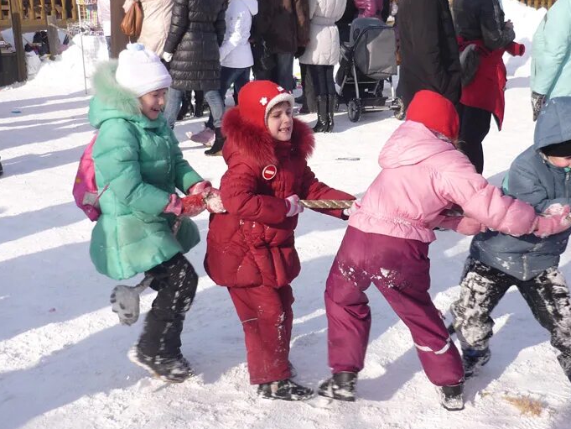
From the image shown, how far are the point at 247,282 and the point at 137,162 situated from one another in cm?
66

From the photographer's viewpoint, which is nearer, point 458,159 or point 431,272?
point 458,159

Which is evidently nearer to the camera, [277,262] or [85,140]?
[277,262]

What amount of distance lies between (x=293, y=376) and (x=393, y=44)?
20.6 ft

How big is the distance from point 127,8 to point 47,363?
15.7ft

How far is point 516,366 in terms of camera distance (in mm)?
3653

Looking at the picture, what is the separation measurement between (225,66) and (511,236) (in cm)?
528

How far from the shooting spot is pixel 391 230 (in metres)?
3.10

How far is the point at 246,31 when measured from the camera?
313 inches

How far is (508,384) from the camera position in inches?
137

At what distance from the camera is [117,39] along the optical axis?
8567mm

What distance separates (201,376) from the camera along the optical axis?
11.8ft

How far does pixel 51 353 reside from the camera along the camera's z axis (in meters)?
3.88

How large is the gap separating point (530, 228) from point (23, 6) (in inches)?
557

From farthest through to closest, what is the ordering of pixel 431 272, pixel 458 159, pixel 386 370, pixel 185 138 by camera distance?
pixel 185 138, pixel 431 272, pixel 386 370, pixel 458 159

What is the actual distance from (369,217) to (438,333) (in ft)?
1.78

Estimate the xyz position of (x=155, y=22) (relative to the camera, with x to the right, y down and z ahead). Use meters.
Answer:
(-1.23, -1.82, 7.61)

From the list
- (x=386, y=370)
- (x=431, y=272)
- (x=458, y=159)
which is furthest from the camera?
(x=431, y=272)

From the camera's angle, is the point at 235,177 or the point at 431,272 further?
the point at 431,272

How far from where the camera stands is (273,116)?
3.22 meters

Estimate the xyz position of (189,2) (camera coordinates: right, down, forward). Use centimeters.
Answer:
(-86, -190, 721)

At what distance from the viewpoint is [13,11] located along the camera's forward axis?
13158mm

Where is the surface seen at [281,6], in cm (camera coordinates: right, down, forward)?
(-4, -215, 822)
